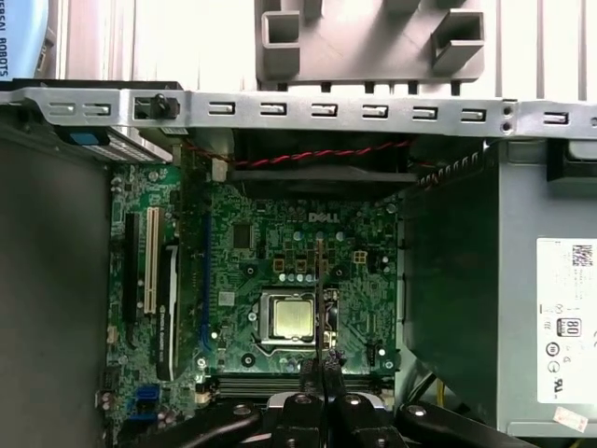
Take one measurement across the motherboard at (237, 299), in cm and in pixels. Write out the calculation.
Actual span ≈ 24.3 cm
Edge pixels: (109, 298), (396, 301)
Span in pixels = √((396 - 109)² + (301 - 298)²) = 287 px
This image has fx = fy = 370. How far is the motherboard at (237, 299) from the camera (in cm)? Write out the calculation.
Distance = focal length · actual span / span in pixels = 370 · 24.3 / 287 = 31.3 cm
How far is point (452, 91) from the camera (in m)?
0.333
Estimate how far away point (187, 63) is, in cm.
33.1
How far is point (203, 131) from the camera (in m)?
0.166
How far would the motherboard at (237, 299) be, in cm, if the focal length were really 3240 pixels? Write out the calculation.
Distance = focal length · actual span / span in pixels = 3240 · 24.3 / 287 = 274.3 cm
